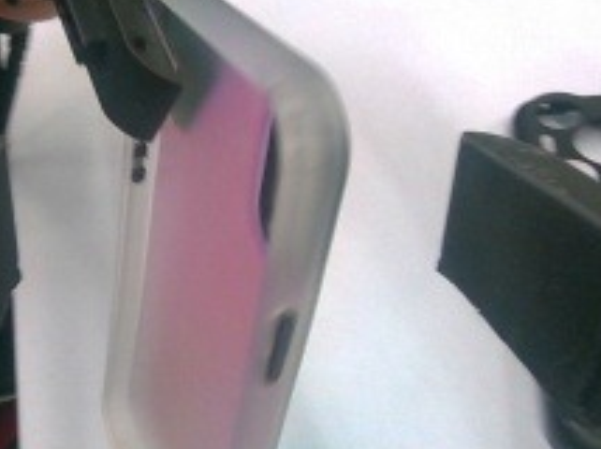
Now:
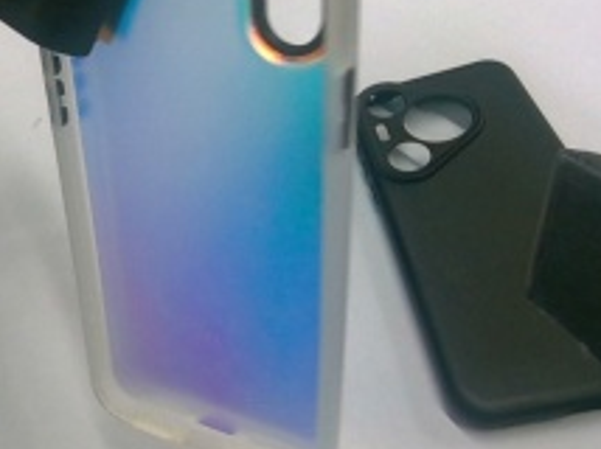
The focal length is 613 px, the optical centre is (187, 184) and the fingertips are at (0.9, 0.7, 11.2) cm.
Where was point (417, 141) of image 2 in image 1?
[585, 161]
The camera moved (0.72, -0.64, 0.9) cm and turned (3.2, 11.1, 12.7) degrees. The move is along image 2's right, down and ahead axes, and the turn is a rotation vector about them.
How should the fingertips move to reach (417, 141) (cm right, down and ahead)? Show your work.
Same point in image 1: (585, 161)
Lens distortion: small, but the point shifts too little to triangulate reliably
Estimated depth ≈ 26.9 cm
Right of the camera = (x − centre x) × depth / focal length = (417 − 187) × 26.9 / 613 = 10.1 cm
Down from the camera = (y − centre y) × depth / focal length = (141 − 184) × 26.9 / 613 = -1.9 cm
From the fingertips = (right, down, depth) − fingertips = (10.1, -1.9, 26.9) − (0.9, 0.7, 11.2) = (9.2, -2.6, 15.7) cm
Would closing now pinch that exact spot? no
